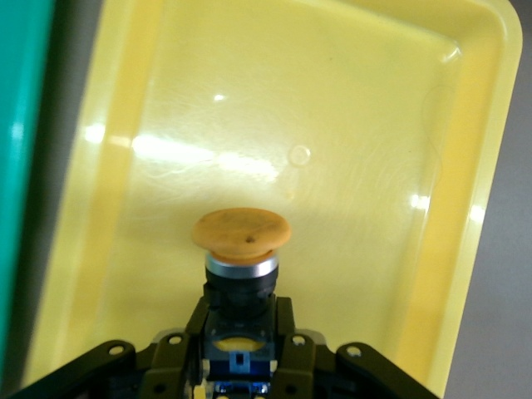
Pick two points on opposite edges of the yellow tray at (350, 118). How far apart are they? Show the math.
Physical span: about 26.6 cm
Opposite edges: (66, 185), (486, 197)
Apparent span = sqrt((486 - 66)^2 + (197 - 185)^2) = 420 px
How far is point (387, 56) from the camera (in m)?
0.233
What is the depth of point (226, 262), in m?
0.122
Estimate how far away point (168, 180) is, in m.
0.211
